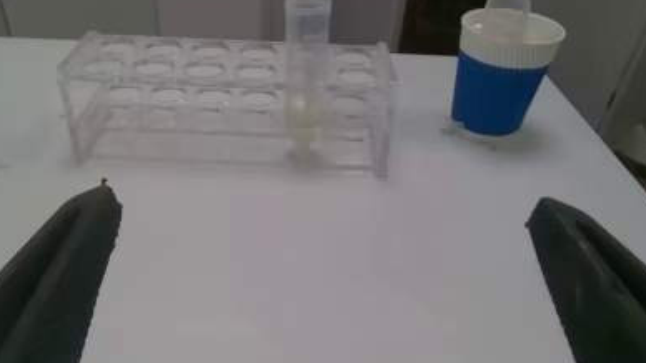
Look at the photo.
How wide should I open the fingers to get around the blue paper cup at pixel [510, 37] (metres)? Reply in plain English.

The width across the blue paper cup at pixel [510, 37] works out to 0.064 metres.

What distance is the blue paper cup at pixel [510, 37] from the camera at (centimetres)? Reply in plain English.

The depth of the blue paper cup at pixel [510, 37] is 40.4 centimetres.

